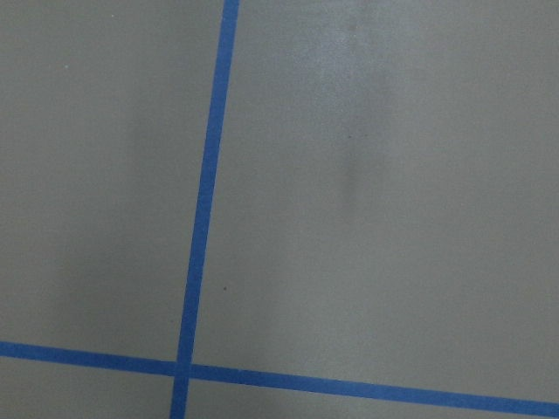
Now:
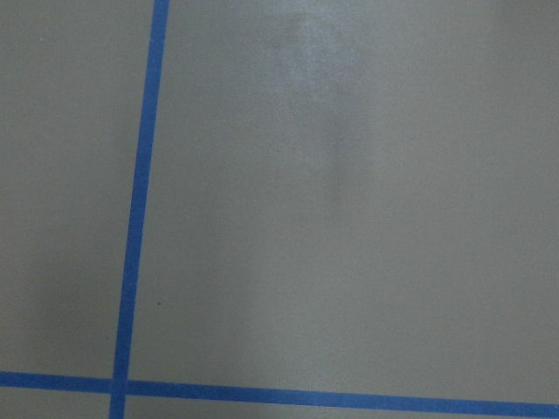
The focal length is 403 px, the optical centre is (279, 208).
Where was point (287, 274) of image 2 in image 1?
[355, 264]
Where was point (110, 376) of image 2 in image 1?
[174, 359]
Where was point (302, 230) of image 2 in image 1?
[372, 219]
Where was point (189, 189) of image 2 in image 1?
[259, 174]
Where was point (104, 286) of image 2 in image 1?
[170, 269]
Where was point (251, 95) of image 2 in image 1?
[324, 78]
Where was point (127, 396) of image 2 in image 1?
[190, 380]
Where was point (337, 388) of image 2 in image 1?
[403, 382]
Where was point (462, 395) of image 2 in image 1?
[532, 396]
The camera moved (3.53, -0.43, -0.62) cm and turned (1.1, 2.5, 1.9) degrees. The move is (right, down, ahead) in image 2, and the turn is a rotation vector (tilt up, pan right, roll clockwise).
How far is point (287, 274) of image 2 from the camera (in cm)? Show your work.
Match in image 1: (355, 264)
Lens distortion: small
With the camera's turn undone = (355, 264) rotated by (-1.1, -2.5, -1.9) degrees = (339, 269)
Disparity in x = 339 − 287 = 52 px
Pixels from centre = 339 − 279 = 60 px
Depth = (focal length × move right − pixels from centre × move ahead) / disparity = (403 × 3.53 − 60 × (-0.62)) / 52 = (1422.59 − (-37.2)) / 52 = 1459.79 / 52 = 28.1 cm
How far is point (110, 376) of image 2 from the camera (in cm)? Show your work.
Match in image 1: (174, 359)
Lens distortion: small
With the camera's turn undone = (174, 359) rotated by (-1.1, -2.5, -1.9) degrees = (159, 374)
Disparity in x = 159 − 110 = 49 px
Pixels from centre = 159 − 279 = -120 px
Depth = (focal length × move right − pixels from centre × move ahead) / disparity = (403 × 3.53 − (-120) × (-0.62)) / 49 = (1422.59 − 74.4) / 49 = 1348.19 / 49 = 27.5 cm
